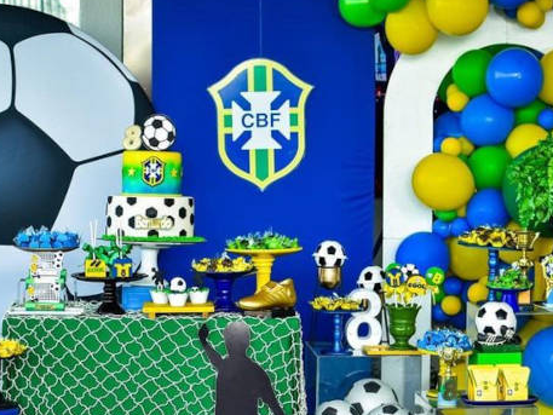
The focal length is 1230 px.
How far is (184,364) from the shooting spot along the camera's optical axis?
526 cm

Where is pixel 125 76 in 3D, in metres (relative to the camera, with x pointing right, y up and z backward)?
(-0.81, 0.70, -6.54)

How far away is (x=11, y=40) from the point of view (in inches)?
251

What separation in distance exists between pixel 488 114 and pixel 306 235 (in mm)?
1153

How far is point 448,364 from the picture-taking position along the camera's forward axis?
16.9ft

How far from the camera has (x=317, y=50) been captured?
6644mm

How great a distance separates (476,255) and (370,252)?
586 millimetres

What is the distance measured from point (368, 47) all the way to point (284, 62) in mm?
457

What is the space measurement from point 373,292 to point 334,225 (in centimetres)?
87

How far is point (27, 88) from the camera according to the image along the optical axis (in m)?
6.24

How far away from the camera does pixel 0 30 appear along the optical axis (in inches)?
252

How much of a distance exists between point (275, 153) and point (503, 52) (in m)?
1.29

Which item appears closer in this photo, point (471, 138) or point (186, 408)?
point (186, 408)

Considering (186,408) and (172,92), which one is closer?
(186,408)

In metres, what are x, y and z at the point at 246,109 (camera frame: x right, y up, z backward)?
(-0.16, 0.52, -6.57)

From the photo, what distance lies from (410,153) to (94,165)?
1.65 metres

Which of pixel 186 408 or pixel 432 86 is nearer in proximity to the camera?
pixel 186 408

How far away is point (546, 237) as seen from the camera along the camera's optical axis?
6.19 m

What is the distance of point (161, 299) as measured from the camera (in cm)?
529

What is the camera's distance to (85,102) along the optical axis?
6.31 meters

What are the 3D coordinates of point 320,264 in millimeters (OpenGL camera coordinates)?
(207, -271, -5871)
